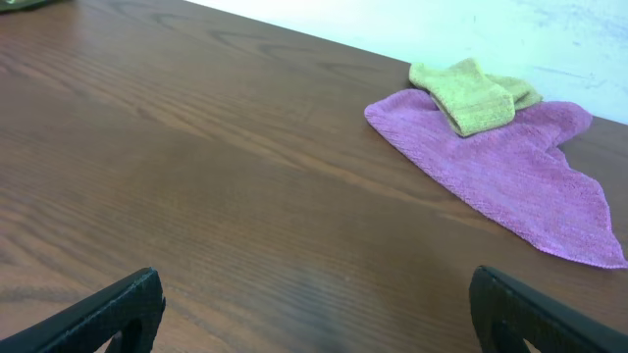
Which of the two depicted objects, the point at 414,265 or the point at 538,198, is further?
the point at 538,198

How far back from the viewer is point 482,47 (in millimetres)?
526

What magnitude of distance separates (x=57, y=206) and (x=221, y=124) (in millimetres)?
171

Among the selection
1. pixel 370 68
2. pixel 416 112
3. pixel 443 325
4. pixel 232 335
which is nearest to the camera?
pixel 232 335

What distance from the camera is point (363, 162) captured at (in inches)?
14.01

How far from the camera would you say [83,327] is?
0.211 ft

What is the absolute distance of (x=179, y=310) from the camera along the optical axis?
0.711ft

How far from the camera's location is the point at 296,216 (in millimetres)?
289

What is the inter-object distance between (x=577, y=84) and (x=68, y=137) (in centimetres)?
71.8

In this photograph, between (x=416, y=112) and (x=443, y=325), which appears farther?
(x=416, y=112)

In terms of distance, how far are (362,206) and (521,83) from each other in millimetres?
330

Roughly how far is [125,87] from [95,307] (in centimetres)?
38.6

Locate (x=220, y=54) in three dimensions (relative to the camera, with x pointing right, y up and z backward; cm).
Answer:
(-13.7, 18.2, -47.8)

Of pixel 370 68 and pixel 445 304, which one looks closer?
pixel 445 304

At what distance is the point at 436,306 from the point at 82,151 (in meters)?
0.344

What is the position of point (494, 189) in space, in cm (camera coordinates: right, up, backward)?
(20.1, -1.6, -34.8)

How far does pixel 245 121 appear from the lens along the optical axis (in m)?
0.374

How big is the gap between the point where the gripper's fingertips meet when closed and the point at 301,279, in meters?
0.159

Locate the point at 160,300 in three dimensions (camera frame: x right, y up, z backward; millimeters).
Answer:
(-46, -38, -96)

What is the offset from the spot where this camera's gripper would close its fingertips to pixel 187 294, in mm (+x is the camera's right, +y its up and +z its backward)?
(-87, -50, -130)

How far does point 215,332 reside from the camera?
21.0cm

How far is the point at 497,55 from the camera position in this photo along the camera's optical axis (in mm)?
527

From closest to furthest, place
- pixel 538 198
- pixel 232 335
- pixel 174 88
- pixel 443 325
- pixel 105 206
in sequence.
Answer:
pixel 232 335
pixel 443 325
pixel 105 206
pixel 538 198
pixel 174 88

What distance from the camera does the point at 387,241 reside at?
285 mm

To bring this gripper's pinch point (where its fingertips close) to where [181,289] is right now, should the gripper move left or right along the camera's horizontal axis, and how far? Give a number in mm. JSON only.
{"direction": "left", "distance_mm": 93}

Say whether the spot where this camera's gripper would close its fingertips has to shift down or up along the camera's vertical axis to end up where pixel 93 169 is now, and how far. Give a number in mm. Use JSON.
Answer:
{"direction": "up", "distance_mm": 40}

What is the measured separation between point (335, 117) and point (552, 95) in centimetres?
41.0
